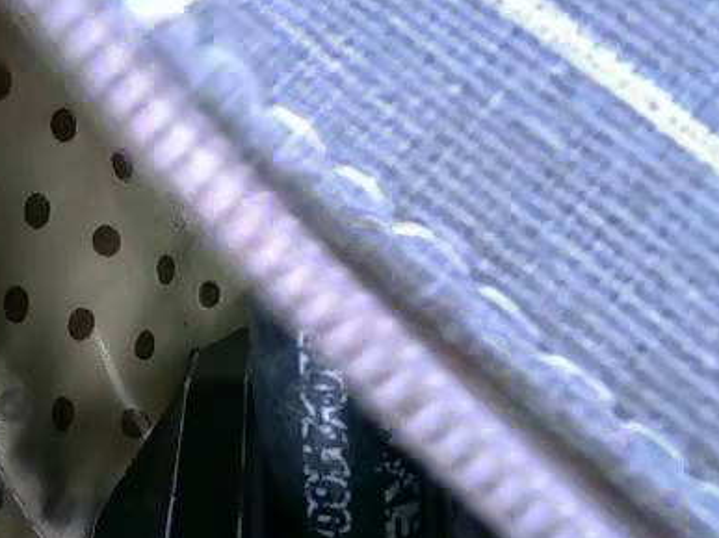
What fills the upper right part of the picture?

It is a blue woven fabric with a white stripe.

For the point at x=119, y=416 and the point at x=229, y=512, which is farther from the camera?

point at x=119, y=416

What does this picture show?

It is a close-up of blue woven fabric with white stitching and a pale ribbed edge running diagonally, beside a light surface with dark round holes or dots and some dark parts below.

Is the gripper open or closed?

It can't be told from this photo, because the gripper's jaws aren't clearly visible.

